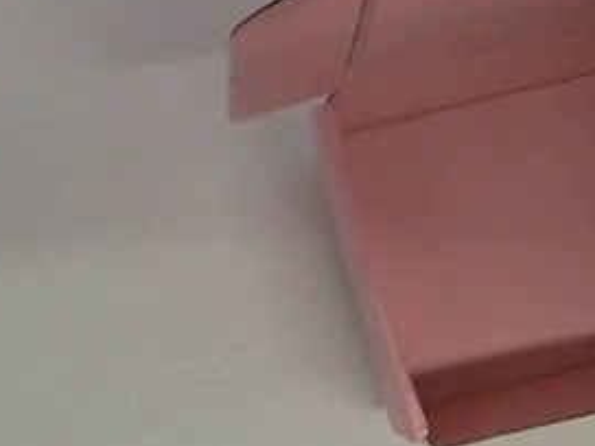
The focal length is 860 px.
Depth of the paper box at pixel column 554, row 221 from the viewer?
12.3 in.

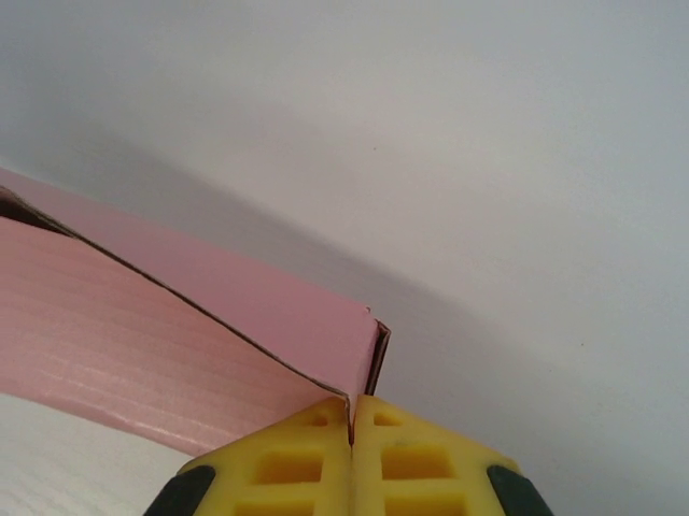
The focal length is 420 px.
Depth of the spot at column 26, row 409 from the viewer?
7.1 in.

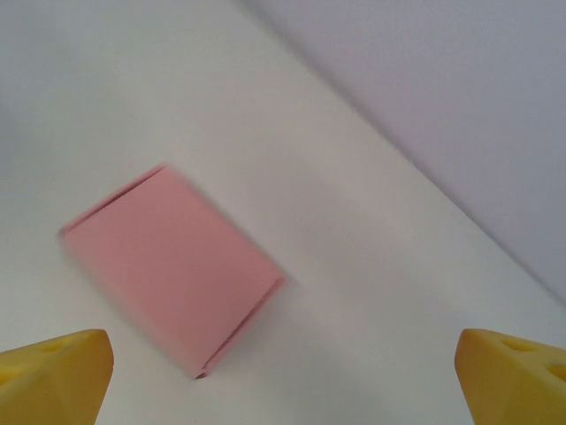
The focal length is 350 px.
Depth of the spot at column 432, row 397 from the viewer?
13.7 in.

